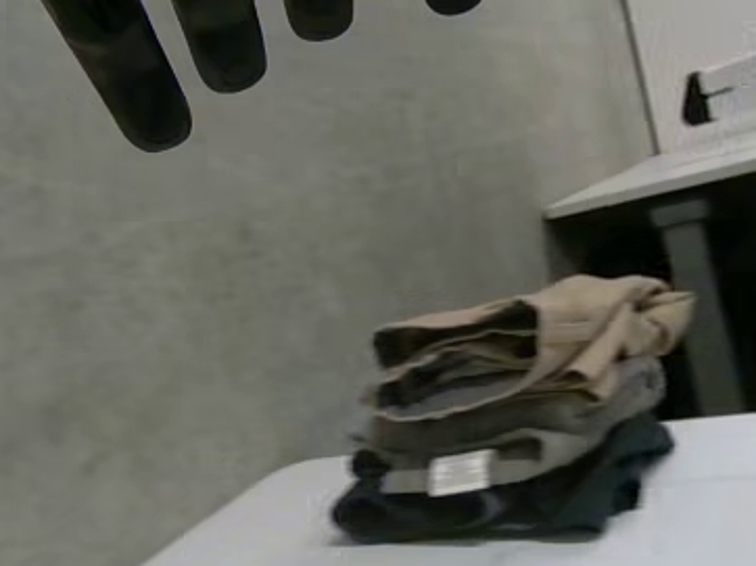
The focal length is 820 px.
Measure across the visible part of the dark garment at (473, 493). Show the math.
Physical size ≈ 24.7 cm
Endpoints: (332, 512), (642, 472)
Size in pixels = √((642 − 332)² + (512 − 472)²) = 313 px
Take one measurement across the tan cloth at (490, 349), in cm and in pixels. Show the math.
Physical size ≈ 26.0 cm
Endpoints: (378, 362), (685, 327)
Size in pixels = √((685 − 378)² + (362 − 327)²) = 309 px
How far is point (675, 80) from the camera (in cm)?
247.5
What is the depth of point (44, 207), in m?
0.74
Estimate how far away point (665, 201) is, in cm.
168.2
